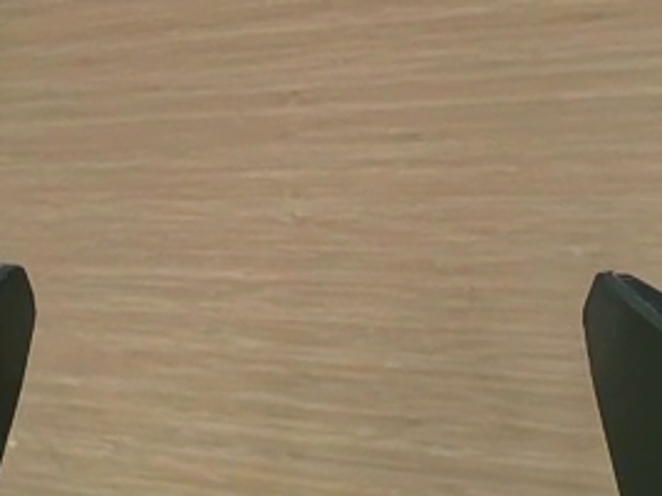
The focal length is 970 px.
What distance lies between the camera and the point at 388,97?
1.811 ft

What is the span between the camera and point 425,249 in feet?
1.650

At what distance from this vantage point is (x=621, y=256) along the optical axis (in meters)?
0.460

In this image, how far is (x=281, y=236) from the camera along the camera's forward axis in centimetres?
54.0

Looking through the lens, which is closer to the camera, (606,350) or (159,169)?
(606,350)

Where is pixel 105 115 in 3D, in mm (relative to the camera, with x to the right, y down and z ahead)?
(-150, -88, 637)

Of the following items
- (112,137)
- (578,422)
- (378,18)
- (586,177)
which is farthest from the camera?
(112,137)

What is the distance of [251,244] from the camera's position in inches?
21.50

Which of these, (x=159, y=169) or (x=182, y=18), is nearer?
(x=159, y=169)

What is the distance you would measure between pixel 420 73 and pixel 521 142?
80 mm

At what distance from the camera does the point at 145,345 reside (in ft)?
1.788

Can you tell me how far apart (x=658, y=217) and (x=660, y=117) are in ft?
0.180

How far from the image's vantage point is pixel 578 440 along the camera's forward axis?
433 millimetres

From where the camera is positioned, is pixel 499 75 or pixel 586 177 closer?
pixel 586 177

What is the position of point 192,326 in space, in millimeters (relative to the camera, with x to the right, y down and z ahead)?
(-77, 42, 538)

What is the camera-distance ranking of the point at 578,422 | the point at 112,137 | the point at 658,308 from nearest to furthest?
the point at 658,308 < the point at 578,422 < the point at 112,137

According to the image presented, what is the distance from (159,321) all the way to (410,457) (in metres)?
0.170

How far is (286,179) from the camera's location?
55.6cm

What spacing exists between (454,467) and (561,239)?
121mm

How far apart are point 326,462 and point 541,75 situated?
0.231 meters

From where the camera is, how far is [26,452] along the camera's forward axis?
1.788 ft

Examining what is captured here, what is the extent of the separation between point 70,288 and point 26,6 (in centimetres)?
26.0

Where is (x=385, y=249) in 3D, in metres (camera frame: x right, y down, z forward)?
(0.028, 0.000, 0.511)
